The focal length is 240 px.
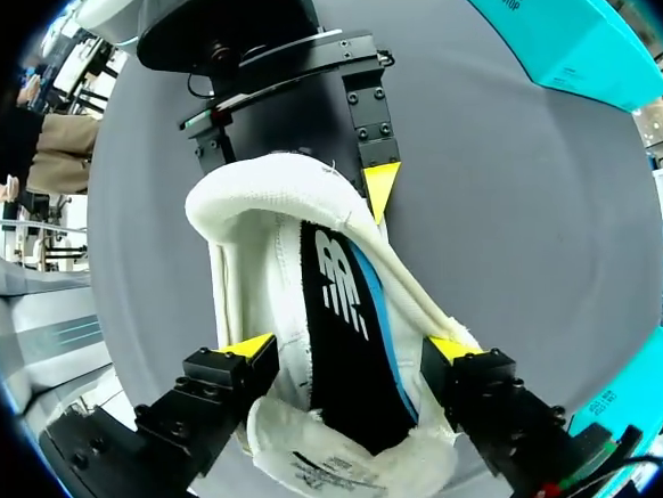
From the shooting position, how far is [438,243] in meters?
0.16

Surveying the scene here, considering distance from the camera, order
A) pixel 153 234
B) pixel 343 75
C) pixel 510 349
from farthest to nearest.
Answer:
pixel 153 234 → pixel 510 349 → pixel 343 75

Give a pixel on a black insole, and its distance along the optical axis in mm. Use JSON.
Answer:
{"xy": [345, 323], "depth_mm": 119}

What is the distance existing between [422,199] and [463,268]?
5.9 cm

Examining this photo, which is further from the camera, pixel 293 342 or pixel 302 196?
pixel 293 342

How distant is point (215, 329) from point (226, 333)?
0.10 meters

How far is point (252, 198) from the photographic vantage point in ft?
0.26

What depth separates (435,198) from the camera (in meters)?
0.16

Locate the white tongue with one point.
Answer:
(345,471)

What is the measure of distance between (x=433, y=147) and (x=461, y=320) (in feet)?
0.44

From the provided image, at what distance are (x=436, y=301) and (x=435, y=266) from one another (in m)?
0.03

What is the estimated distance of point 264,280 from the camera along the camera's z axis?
12.1 cm

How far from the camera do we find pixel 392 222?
0.539 ft

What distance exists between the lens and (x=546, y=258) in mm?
141

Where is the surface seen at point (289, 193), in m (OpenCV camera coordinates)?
(-0.014, -0.019, 0.080)

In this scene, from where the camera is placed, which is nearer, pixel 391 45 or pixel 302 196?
pixel 302 196

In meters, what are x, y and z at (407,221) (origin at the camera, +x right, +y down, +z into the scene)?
(0.053, -0.019, 0.162)

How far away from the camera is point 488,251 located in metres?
0.15

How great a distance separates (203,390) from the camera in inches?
2.52
